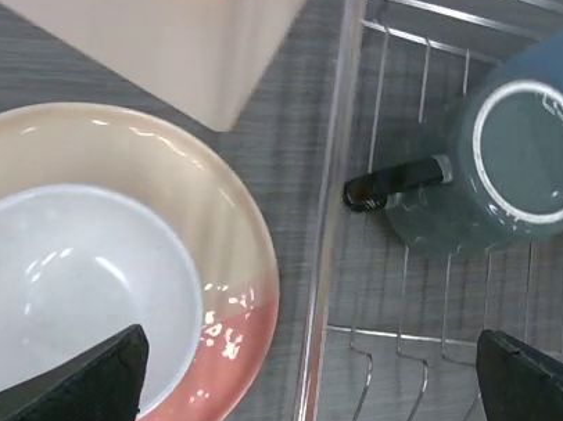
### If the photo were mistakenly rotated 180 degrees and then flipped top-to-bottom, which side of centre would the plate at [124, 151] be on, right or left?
Right.

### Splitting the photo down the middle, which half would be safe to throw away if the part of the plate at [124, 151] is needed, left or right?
Right.

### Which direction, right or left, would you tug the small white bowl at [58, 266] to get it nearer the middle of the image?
Right.

